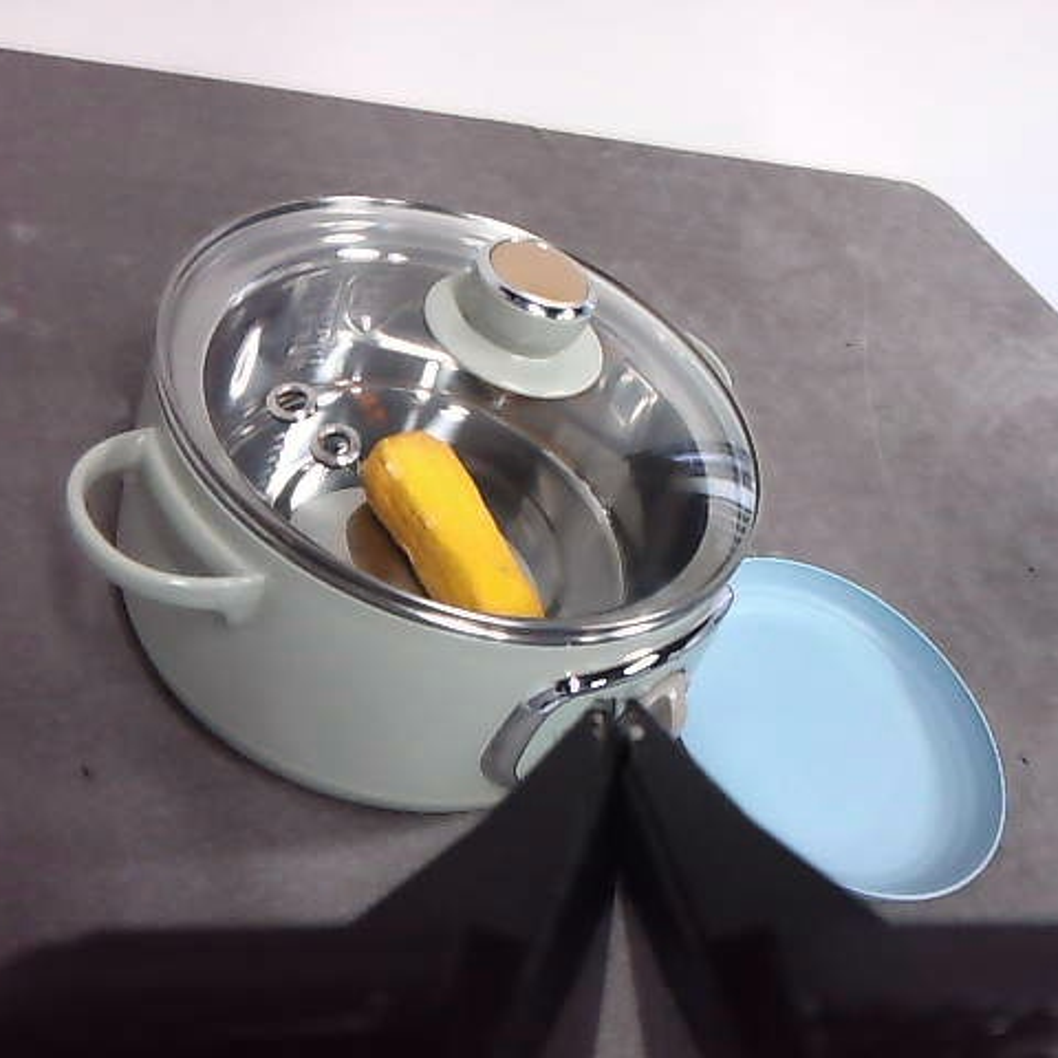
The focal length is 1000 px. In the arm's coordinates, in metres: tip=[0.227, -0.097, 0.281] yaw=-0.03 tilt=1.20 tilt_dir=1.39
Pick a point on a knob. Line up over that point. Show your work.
Knob: at (519, 289)
Spot straight below the gripper: below the image
Offset right in the image ≈ -0.006 m
Offset up in the image ≈ 0.233 m
Image right, in the arm's axes = (cos(yaw), sin(yaw)) = (cos(-0.03), sin(-0.03)) = (1.000, -0.030)
Image up, in the arm's axes = (-sin(yaw), cos(yaw)) = (0.030, 1.000)
Move = offset right · image right + offset up · image up = -0.006 · (1.000, -0.030) + 0.233 · (0.030, 1.000) = (0.001, 0.233) m
New position = tip + move = (0.227, -0.097) + (0.001, 0.233) = (0.228, 0.136) m
Length of the move = √(0.001² + 0.233²) = 0.233 m
Lined up before the move (within 0.02 m)? 0.233 ≥ 0.02, so no
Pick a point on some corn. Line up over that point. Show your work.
Corn: at (450, 523)
Spot straight below the gripper: below the image
Offset right in the image ≈ -0.002 m
Offset up in the image ≈ 0.219 m
Image right, in the arm's axes = (cos(yaw), sin(yaw)) = (cos(-0.03), sin(-0.03)) = (1.000, -0.030)
Image up, in the arm's axes = (-sin(yaw), cos(yaw)) = (0.030, 1.000)
Move = offset right · image right + offset up · image up = -0.002 · (1.000, -0.030) + 0.219 · (0.030, 1.000) = (0.005, 0.219) m
New position = tip + move = (0.227, -0.097) + (0.005, 0.219) = (0.232, 0.122) m
Length of the move = √(0.005² + 0.219²) = 0.219 m
Lined up before the move (within 0.02 m)? 0.219 ≥ 0.02, so no
